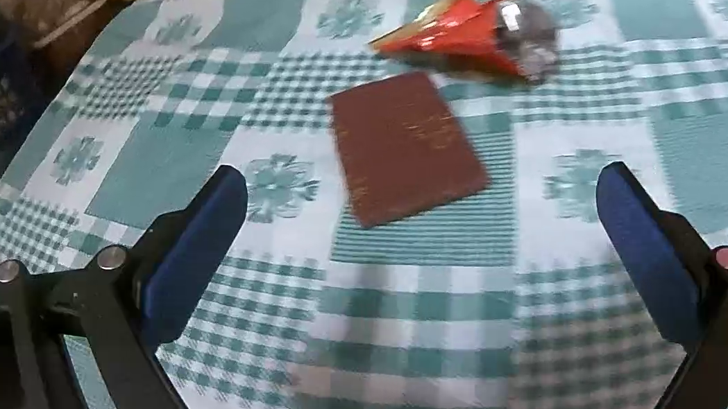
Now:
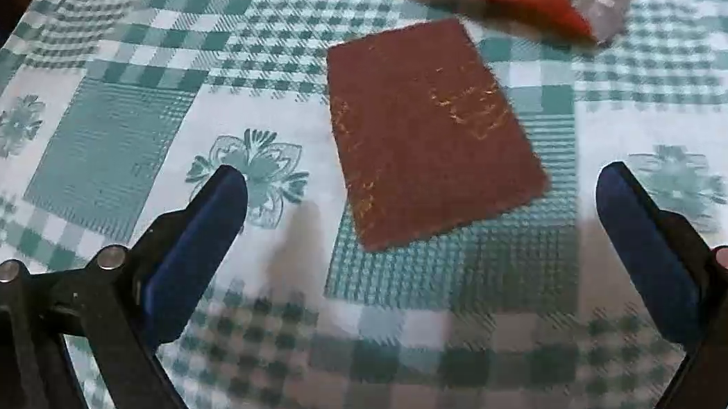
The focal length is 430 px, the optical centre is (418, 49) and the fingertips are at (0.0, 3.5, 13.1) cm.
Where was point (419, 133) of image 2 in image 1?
[396, 148]
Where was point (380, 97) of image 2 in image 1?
[369, 126]
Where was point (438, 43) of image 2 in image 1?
[410, 88]
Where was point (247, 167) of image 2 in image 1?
[273, 179]
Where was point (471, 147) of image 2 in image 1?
[432, 154]
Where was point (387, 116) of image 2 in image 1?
[373, 139]
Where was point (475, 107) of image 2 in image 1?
[434, 128]
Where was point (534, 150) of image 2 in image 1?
[478, 155]
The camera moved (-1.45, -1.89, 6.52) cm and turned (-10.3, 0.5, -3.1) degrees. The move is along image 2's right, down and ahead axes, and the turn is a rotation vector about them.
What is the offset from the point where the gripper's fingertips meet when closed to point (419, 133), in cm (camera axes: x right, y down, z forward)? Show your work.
Same point in image 1: (396, 148)
Lens distortion: small
With the camera's turn undone = (396, 148) rotated by (10.3, -0.5, 3.1) degrees = (390, 68)
Parallax in y = 68 - 133 = -65 px
Pixels from centre = 68 - 49 = 19 px
Depth = (focal length × move down - pixels from centre × move ahead) / parallax = (430 × (-1.89) - 19 × 6.52) / (-65) = (-812.7 - 123.88) / (-65) = -936.58 / (-65) = 14.4 cm
Right of the camera = (x - centre x) × depth / focal length = (419 - 418) × 14.4 / 430 = 0.0 cm
Down from the camera = (y - centre y) × depth / focal length = (133 - 49) × 14.4 / 430 = 2.8 cm
Offset = (right, down, depth) - fingertips = (0.0, 2.8, 14.4) - (0.0, 3.5, 13.1) = (0.0, -0.7, 1.3) cm
Between the fingers? maybe
